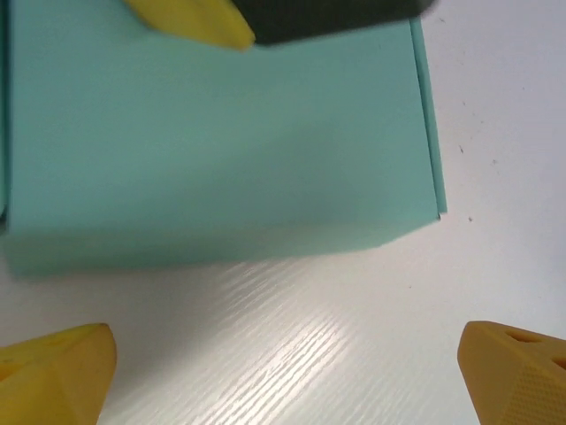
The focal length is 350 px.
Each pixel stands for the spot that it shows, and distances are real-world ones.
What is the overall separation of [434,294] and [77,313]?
0.17 meters

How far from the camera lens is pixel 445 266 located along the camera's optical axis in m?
0.20

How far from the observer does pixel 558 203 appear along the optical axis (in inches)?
11.78

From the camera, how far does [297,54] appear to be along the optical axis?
106mm

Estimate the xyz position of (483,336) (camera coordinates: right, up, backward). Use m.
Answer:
(0.049, -0.030, -0.083)

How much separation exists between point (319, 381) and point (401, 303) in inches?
2.44

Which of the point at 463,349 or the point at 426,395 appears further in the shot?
the point at 426,395

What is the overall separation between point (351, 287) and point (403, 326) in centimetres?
3.9

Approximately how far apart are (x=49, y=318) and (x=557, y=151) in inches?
15.68

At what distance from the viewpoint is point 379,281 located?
0.17m

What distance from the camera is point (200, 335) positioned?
123mm

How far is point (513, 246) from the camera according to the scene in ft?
0.81

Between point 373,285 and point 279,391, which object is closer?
point 279,391

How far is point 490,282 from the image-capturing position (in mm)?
223

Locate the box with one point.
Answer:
[222,133]

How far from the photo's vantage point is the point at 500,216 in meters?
0.24

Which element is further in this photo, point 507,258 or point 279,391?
point 507,258

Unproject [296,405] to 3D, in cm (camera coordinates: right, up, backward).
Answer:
(0.7, -7.6, -13.7)
